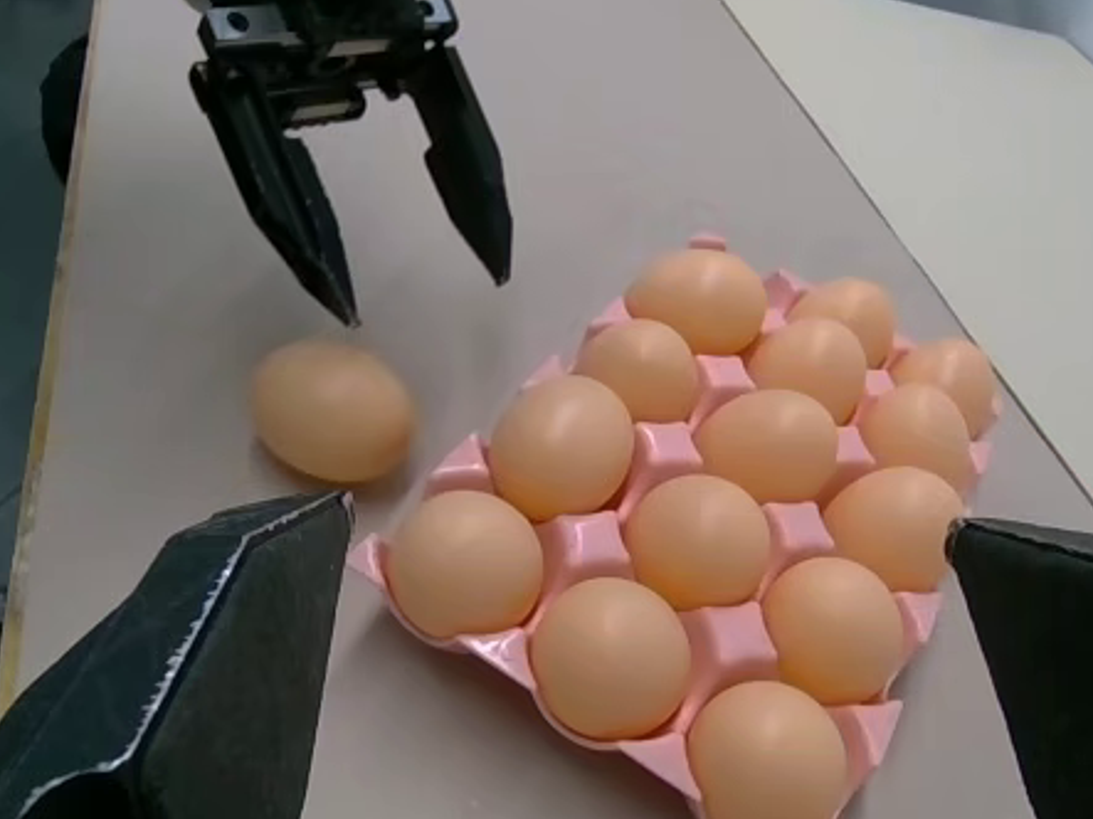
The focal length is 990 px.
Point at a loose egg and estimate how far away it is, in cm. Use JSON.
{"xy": [334, 410], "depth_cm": 27.5}
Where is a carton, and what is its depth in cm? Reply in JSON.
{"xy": [640, 445], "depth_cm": 28.9}
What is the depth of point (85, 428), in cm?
27.6
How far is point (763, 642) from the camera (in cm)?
25.2
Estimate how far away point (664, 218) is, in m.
0.451
